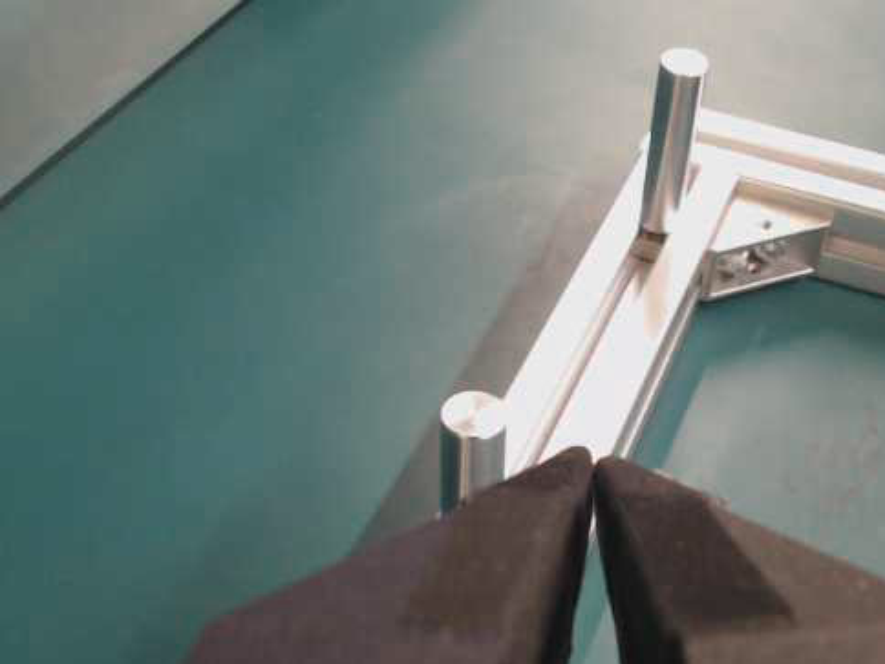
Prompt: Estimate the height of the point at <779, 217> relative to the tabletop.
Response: 25 millimetres

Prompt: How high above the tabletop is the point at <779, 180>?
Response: 34 millimetres

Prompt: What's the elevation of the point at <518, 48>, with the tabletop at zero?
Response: 0 millimetres

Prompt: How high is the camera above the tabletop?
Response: 231 millimetres

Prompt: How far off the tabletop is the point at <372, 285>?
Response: 0 millimetres

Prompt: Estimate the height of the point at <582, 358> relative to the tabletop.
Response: 21 millimetres

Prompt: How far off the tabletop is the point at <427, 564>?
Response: 165 millimetres

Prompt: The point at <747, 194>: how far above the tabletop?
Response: 27 millimetres

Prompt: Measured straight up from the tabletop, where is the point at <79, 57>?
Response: 20 millimetres

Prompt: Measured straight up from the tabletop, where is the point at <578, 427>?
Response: 23 millimetres

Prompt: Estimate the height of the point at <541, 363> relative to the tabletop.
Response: 26 millimetres

